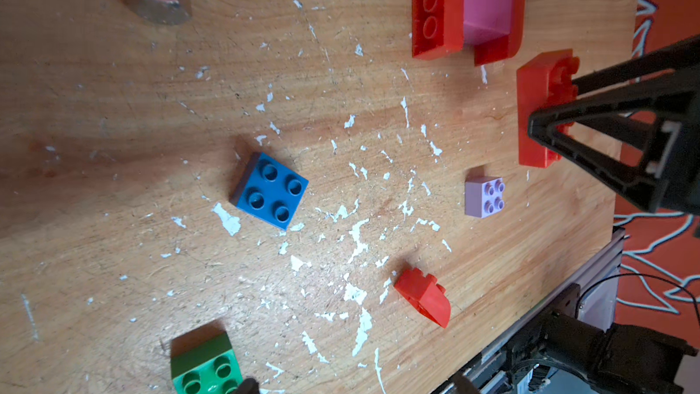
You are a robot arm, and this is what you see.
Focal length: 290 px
Question: Between the lilac brick at pixel column 483, row 188 and the green brick at pixel column 206, row 369, which object is the closer one to the gripper's fingertips?
Answer: the green brick

Question: As the frame is displayed, does the green brick at pixel column 206, row 369 sit down or up from the blue brick at pixel column 270, row 190?
Answer: down

Question: To reach the lilac brick at pixel column 483, row 188, does the blue brick at pixel column 270, row 190 need to go left or right, judging by the image?
Answer: right

Question: is the blue brick at pixel column 270, row 190 closer to the camera than the lilac brick at pixel column 483, row 188 or farther? one word please
Answer: closer

